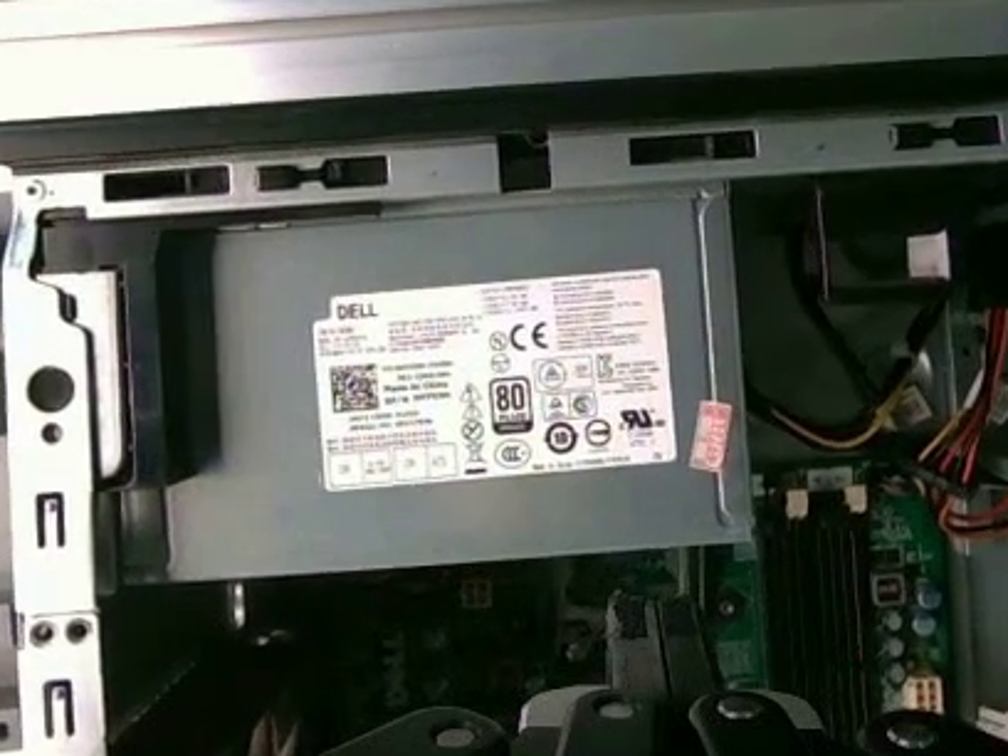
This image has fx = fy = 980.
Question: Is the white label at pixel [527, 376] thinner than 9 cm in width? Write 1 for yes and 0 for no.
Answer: 1

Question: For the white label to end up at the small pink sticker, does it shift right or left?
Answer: right

